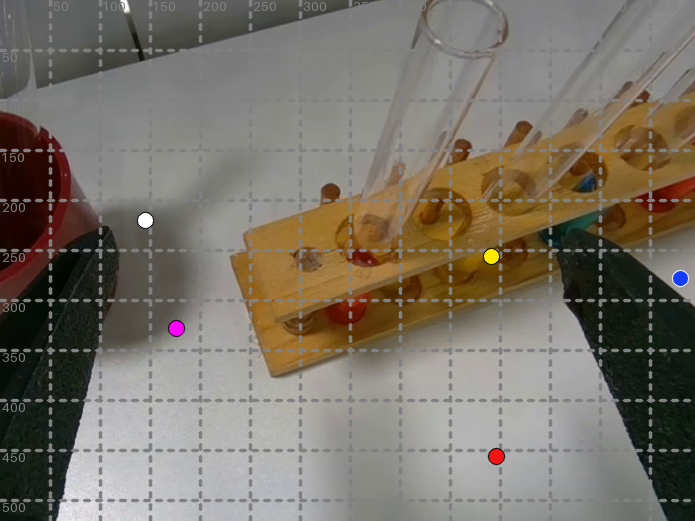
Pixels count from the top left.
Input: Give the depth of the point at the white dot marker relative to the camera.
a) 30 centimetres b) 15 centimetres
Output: a
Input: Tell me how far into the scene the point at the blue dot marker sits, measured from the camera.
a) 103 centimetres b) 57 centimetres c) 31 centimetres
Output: c
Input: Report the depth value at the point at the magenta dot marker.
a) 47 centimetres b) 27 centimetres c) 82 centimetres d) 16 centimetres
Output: b
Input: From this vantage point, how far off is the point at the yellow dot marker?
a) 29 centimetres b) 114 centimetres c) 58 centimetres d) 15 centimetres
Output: a
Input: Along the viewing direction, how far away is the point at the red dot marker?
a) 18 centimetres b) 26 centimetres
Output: b
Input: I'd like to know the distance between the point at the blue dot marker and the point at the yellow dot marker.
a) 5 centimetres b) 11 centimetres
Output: b
